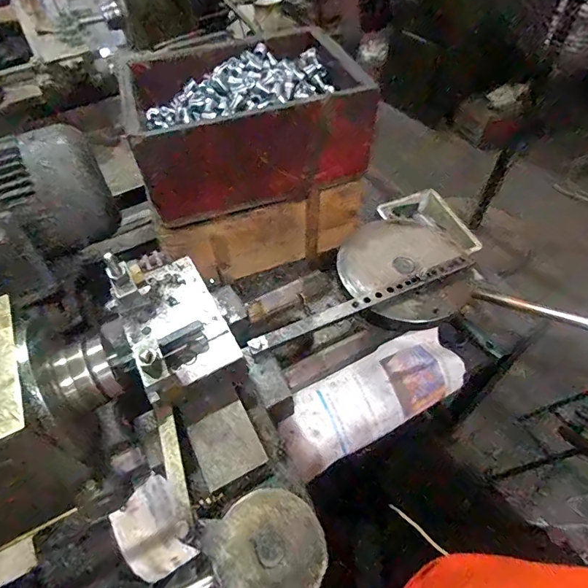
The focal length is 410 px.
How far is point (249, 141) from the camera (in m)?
0.59
